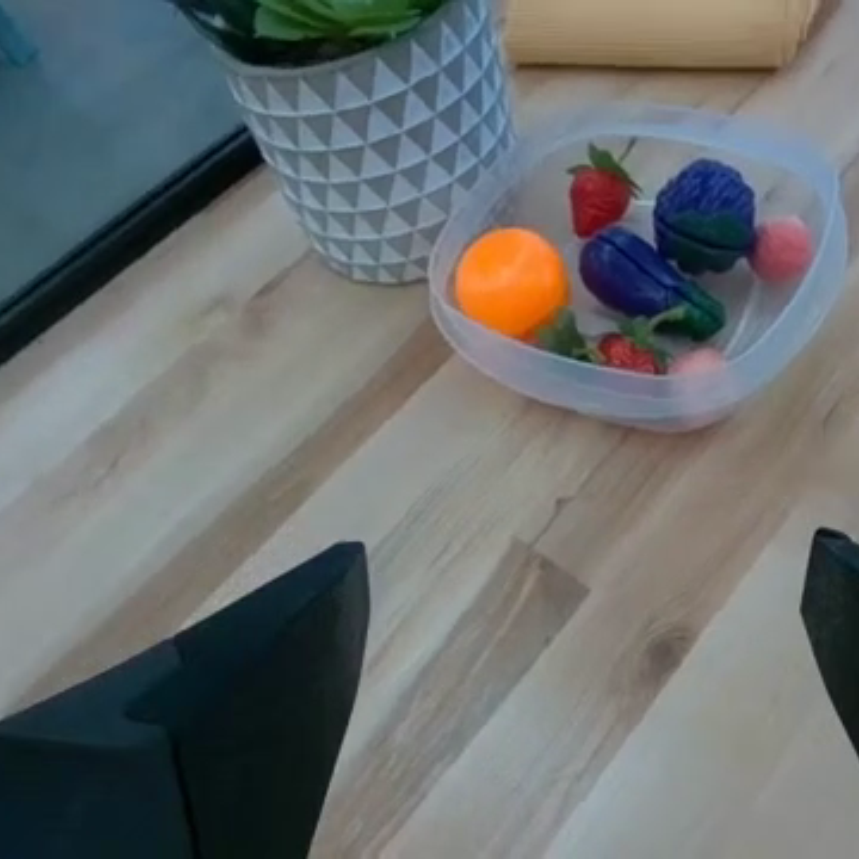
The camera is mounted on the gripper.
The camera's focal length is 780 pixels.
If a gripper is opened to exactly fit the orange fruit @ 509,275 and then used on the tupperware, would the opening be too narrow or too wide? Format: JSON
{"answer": "too narrow"}

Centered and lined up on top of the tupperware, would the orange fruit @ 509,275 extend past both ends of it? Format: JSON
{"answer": "no"}

